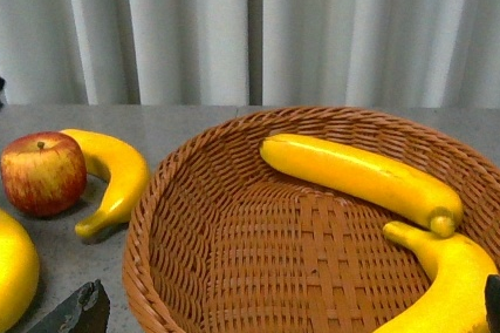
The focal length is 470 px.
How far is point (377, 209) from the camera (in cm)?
38.5
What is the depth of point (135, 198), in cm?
38.5
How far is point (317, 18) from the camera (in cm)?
61.4
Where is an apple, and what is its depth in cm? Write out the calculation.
Position in the image: (41, 164)
Opposite edges: (3, 181), (86, 167)
Apparent size = √((86 - 3)² + (181 - 167)²) = 84 px
Actual size ≈ 6.7 cm
Depth = focal length · actual size / apparent size = 470 · 6.7 / 84 = 37.5 cm
